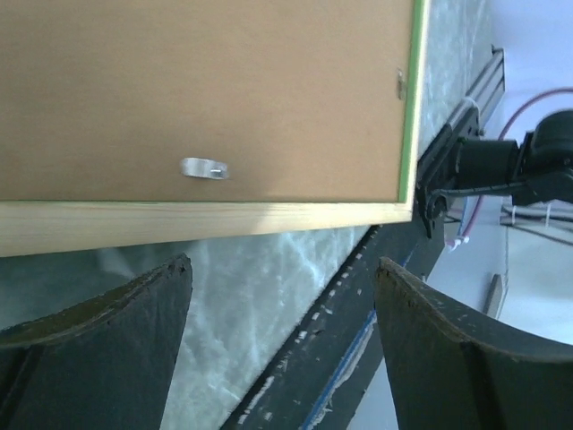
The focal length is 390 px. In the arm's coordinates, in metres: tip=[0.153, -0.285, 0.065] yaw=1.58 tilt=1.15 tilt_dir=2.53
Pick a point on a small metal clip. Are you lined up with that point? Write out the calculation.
Small metal clip: at (197, 167)
Spot straight below the gripper: (200, 250)
Error right in the image ≈ -0.013 m
Error up in the image ≈ 0.036 m
Image right, in the arm's axes = (cos(yaw), sin(yaw)) = (cos(1.58), sin(1.58)) = (-0.009, 1.000)
Image up, in the arm's axes = (-sin(yaw), cos(yaw)) = (-1.000, -0.009)
Move = error right × image right + error up × image up = -0.013 × (-0.009, 1.000) + 0.036 × (-1.000, -0.009) = (-0.036, -0.013) m
Goal = tip + move = (0.153, -0.285) + (-0.036, -0.013) = (0.117, -0.298) m
Length of the move = √((-0.036)² + (-0.013)²) = 0.038 m
Lined up (within 0.02 m)? 0.038 ≥ 0.02, so no
